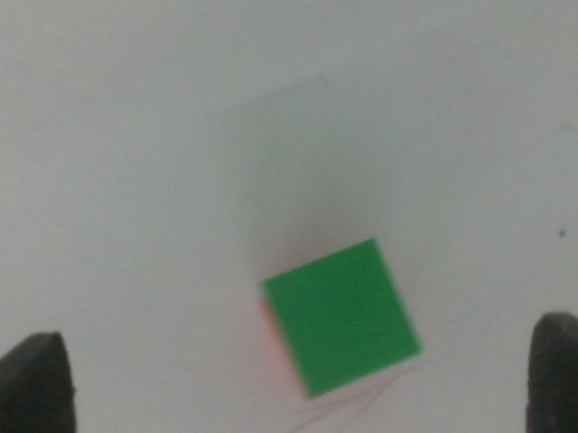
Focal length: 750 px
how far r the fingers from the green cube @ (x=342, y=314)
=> roughly 0.168 m
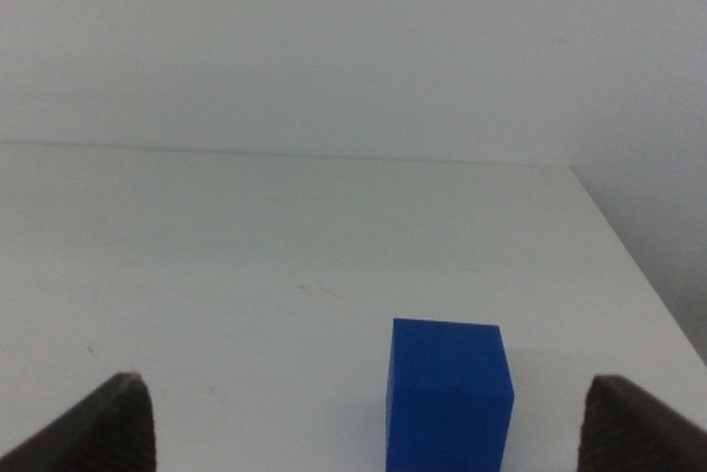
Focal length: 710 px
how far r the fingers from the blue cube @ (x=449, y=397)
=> roughly 0.176 m
